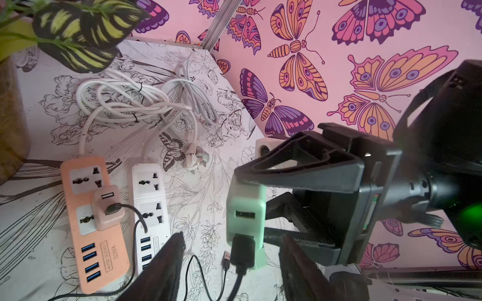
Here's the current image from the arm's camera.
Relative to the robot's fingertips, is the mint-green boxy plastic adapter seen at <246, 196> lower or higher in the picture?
Higher
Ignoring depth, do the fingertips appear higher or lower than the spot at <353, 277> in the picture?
Higher
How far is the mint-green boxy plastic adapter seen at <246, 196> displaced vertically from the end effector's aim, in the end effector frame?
Up 1.4 cm
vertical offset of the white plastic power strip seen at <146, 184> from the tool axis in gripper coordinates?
Down 8.9 cm
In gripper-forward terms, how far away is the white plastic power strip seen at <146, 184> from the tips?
16.1 cm
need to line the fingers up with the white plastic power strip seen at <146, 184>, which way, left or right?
Left
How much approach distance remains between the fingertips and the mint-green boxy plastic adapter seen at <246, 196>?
2.0 cm
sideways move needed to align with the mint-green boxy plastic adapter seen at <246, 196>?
Right 0.9 cm
